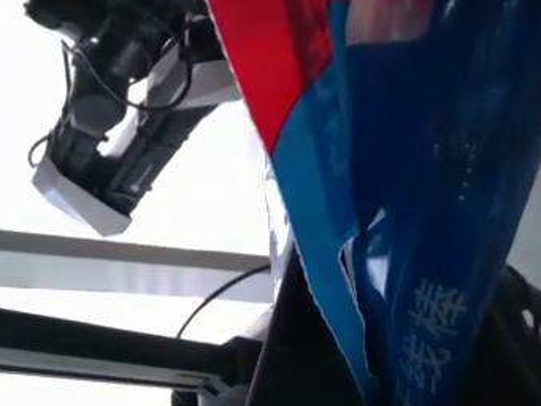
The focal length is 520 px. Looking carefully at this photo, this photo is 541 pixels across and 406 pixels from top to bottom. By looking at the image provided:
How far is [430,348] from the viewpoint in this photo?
2.49 inches

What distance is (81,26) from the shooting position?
534 mm

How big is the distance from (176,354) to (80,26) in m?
0.342

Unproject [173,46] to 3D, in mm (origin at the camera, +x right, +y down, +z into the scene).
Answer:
(-100, -166, 565)

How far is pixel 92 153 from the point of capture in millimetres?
652

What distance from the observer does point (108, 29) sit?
1.770 ft

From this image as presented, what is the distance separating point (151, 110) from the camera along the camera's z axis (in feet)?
1.922

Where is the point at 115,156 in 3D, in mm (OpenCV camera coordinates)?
(-189, -58, 664)

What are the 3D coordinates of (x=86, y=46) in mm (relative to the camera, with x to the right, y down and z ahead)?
(-184, -159, 550)

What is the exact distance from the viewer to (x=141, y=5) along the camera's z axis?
53.5 cm

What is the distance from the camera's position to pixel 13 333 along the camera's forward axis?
326mm

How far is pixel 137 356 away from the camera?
1.213 feet

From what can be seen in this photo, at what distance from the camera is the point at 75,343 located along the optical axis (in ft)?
1.141
